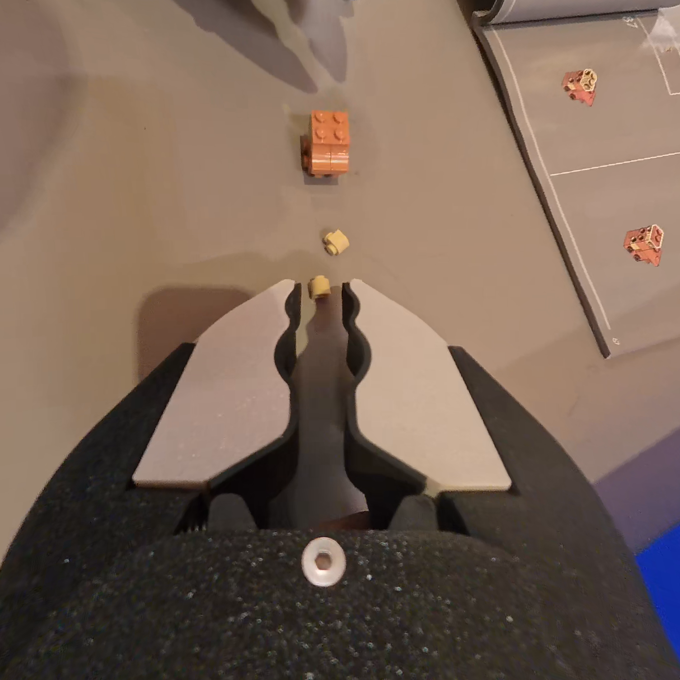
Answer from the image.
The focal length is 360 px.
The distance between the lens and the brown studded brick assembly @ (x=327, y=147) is 14.7 centimeters.
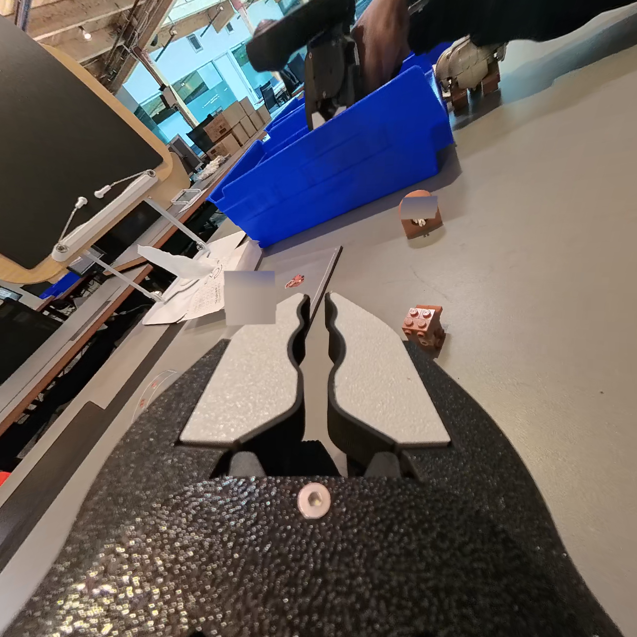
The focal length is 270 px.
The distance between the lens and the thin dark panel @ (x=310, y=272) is 30.4 centimeters.
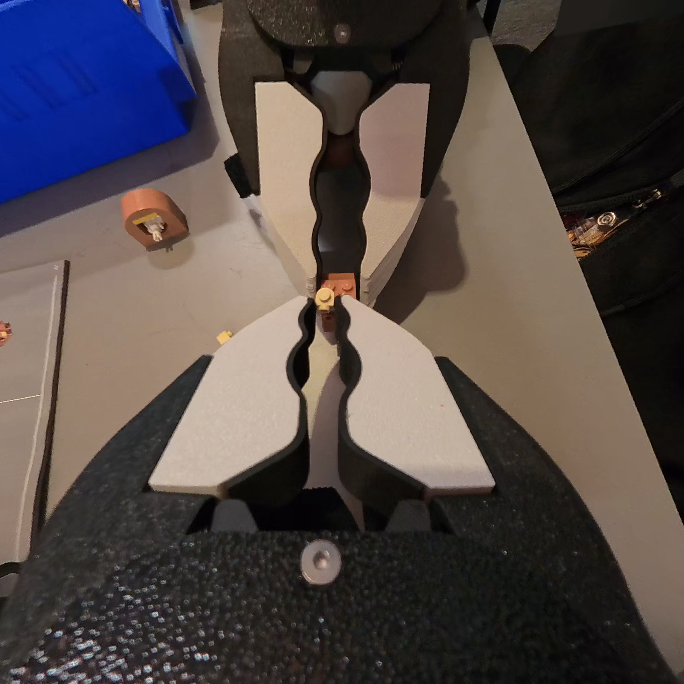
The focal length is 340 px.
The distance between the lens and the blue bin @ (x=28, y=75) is 17.9 centimeters.
